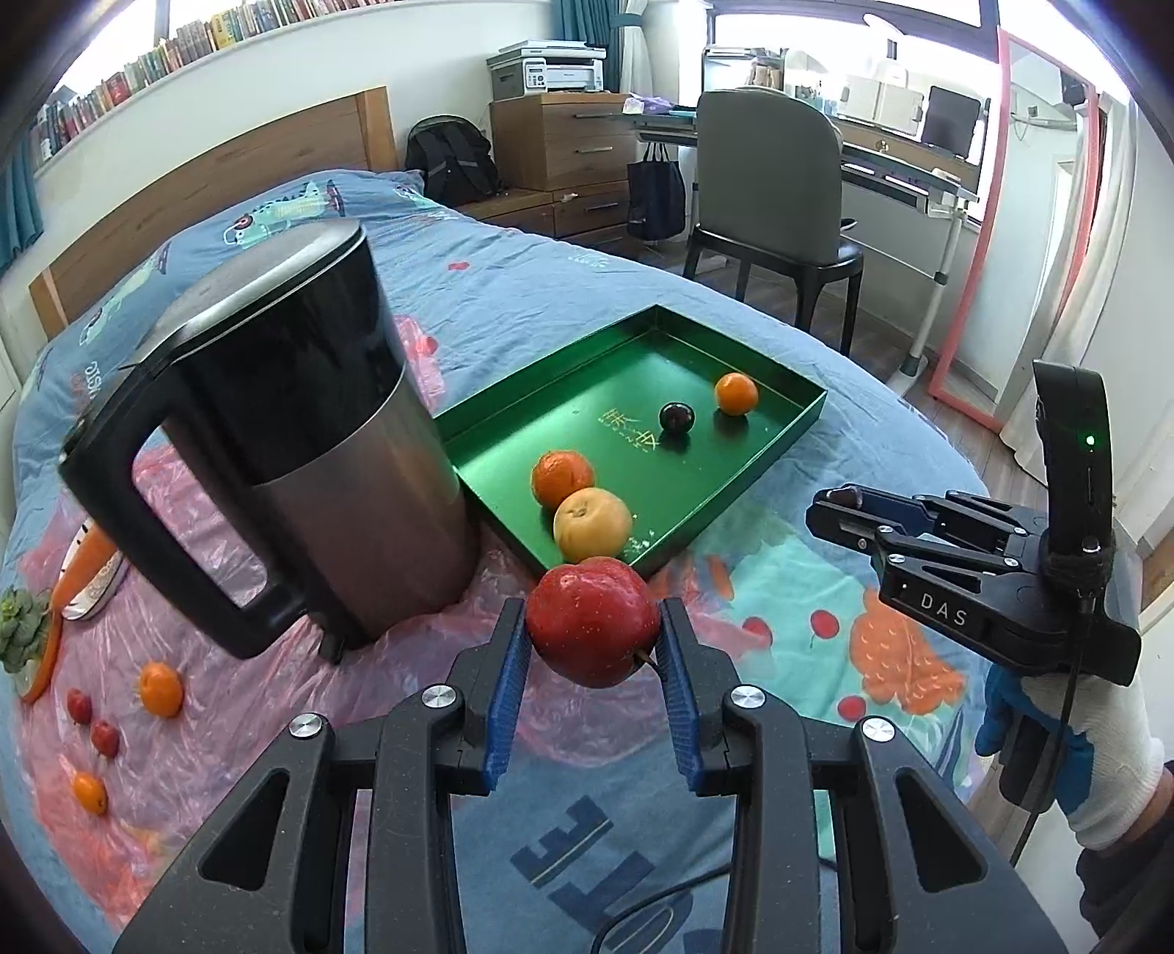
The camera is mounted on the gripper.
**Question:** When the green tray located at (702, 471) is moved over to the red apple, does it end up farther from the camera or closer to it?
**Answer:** closer

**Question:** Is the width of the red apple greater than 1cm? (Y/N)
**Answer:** Y

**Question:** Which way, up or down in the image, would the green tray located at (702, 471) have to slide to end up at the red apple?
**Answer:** down

